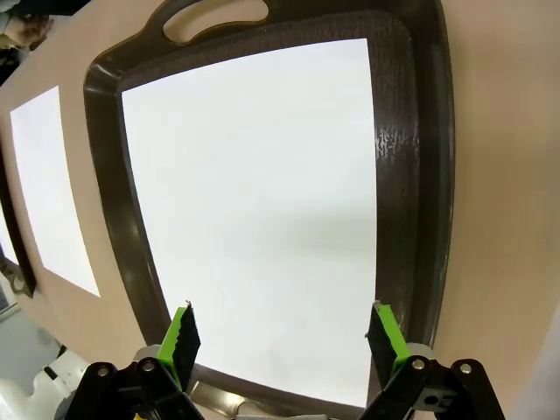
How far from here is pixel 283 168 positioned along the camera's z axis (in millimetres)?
207

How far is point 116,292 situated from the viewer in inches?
14.39

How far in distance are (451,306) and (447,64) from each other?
157 millimetres

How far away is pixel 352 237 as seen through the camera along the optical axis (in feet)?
0.668

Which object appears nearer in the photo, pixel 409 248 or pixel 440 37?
pixel 440 37

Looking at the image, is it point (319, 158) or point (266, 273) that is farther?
point (266, 273)

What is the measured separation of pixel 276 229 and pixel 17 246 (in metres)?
0.602

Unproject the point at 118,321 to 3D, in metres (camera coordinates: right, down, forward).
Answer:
(-0.235, 0.146, 0.394)

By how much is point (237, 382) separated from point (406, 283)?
0.225 m

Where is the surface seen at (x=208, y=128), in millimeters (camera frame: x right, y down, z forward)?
(-54, -67, 220)

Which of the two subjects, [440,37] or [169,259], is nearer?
[440,37]

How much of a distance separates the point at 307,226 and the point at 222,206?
6.9 cm

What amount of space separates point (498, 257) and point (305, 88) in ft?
0.538

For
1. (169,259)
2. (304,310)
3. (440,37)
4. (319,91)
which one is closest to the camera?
(440,37)

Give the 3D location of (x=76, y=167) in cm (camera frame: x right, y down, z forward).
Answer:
(-24.6, -6.2, 31.7)

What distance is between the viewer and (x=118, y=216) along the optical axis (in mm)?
276

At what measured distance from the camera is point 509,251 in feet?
0.543

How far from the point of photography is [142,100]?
237mm

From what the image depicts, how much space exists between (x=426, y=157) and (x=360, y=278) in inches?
3.68

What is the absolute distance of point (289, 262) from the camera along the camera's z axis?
0.758ft

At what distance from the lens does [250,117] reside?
8.04 inches

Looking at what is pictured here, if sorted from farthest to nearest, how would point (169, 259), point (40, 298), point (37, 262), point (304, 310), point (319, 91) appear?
point (40, 298)
point (37, 262)
point (169, 259)
point (304, 310)
point (319, 91)

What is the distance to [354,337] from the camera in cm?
23.0
